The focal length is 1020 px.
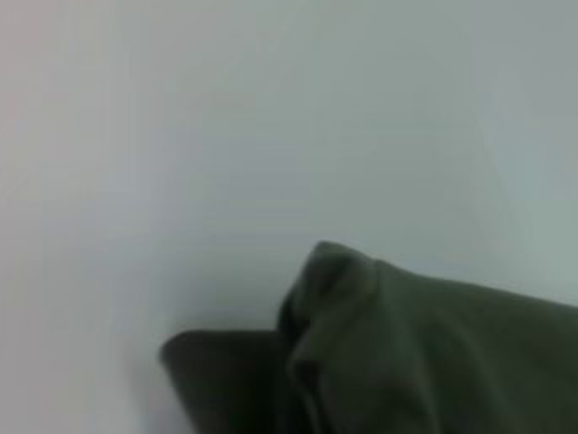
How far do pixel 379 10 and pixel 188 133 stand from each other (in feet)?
0.314

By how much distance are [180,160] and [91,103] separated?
0.026 meters

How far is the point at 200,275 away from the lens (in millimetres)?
248

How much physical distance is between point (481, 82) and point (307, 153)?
8.2 cm

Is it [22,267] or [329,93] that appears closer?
[22,267]

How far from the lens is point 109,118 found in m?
0.264

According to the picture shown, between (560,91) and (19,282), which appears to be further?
(560,91)

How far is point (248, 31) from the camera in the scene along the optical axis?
0.303 m

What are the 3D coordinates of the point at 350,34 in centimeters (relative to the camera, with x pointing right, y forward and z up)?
(1.9, 32.2, 5.7)

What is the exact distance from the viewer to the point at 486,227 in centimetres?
30.1

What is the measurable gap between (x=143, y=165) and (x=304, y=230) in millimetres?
45

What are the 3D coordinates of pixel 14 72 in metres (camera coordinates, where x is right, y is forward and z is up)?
(-0.067, 0.259, 0.035)

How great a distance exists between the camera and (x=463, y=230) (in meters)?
0.295

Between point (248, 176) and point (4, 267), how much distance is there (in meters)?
0.071

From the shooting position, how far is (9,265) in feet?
0.753

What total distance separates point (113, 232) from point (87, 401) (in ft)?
0.144

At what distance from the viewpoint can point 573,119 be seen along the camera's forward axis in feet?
1.144

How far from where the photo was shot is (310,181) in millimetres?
280

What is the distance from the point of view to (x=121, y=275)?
0.786ft

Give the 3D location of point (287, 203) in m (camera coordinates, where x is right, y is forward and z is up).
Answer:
(0.000, 0.272, 0.004)

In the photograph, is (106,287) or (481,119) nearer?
(106,287)
